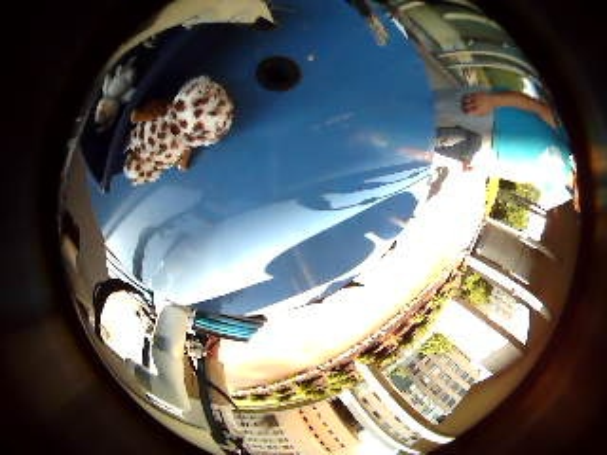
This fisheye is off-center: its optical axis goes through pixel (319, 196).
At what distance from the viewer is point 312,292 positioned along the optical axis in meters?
0.36

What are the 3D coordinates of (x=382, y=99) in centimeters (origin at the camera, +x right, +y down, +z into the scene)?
(15.3, -25.8, 25.8)

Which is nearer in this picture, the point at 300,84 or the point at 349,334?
the point at 300,84

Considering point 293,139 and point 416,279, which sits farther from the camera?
point 416,279

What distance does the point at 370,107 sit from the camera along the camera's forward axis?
25.5 cm

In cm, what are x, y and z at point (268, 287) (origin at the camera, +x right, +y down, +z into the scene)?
(-11.1, 17.6, 29.8)

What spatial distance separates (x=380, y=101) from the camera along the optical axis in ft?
0.85

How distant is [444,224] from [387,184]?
10.553ft

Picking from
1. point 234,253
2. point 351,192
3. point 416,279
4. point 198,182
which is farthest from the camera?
point 416,279

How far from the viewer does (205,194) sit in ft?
0.64

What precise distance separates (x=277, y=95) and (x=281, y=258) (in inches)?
12.01

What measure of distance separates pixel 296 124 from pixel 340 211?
19.3cm

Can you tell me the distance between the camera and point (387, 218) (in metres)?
0.38

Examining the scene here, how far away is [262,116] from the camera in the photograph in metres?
0.19

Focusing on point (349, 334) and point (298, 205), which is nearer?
point (298, 205)

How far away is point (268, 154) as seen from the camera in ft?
0.71

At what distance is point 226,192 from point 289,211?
0.374 ft

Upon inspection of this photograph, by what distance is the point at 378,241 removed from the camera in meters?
0.40

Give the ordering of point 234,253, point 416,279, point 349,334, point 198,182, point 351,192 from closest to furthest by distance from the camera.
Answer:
1. point 198,182
2. point 234,253
3. point 351,192
4. point 349,334
5. point 416,279

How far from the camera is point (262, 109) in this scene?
0.615 ft

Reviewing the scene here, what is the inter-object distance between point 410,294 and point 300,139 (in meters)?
4.15

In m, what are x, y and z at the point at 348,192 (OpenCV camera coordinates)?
(0.068, -0.039, 0.300)

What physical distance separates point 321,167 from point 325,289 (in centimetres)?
32.1
